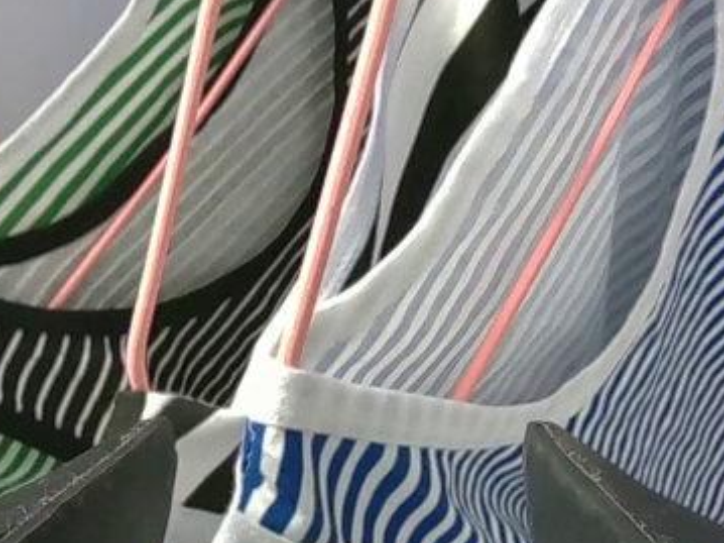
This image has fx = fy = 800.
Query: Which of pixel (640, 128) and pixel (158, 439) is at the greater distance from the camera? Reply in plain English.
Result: Looks like pixel (640, 128).
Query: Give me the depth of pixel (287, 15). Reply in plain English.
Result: About 388 millimetres from the camera.
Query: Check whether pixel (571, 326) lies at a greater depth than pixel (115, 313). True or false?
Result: False.
